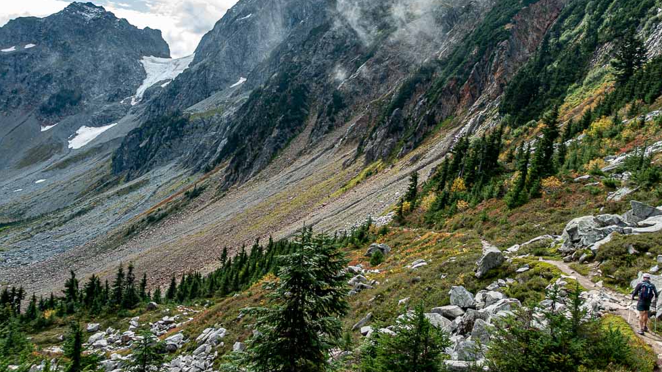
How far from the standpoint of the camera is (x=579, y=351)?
913cm

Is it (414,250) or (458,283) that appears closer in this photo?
(458,283)

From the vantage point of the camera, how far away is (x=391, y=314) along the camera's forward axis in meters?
18.4

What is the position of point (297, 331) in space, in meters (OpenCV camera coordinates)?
(-0.90, 4.07, 10.38)

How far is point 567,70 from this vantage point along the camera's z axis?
66331 millimetres

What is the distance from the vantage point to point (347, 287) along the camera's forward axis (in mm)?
11762

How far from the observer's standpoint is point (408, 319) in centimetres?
1035

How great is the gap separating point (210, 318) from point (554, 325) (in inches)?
1074

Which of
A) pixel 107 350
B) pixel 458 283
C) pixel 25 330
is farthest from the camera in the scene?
pixel 25 330

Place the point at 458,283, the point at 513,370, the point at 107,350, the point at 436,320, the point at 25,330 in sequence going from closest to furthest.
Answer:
the point at 513,370 → the point at 436,320 → the point at 458,283 → the point at 107,350 → the point at 25,330

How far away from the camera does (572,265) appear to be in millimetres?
16932

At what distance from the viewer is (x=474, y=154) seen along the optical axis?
46.7 metres

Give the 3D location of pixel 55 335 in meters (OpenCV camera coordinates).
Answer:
(-28.02, 15.17, 39.29)

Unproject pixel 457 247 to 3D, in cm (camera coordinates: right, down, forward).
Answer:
(947, 453, 2661)

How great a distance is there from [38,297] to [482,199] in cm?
8561

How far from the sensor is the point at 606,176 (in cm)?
2597

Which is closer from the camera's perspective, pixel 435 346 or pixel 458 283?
pixel 435 346

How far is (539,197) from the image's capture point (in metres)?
29.9

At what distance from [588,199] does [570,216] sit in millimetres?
2686

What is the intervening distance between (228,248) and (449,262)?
55.8m

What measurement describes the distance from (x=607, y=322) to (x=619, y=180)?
699 inches

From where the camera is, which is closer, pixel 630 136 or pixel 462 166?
pixel 630 136

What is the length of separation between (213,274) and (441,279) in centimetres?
4432
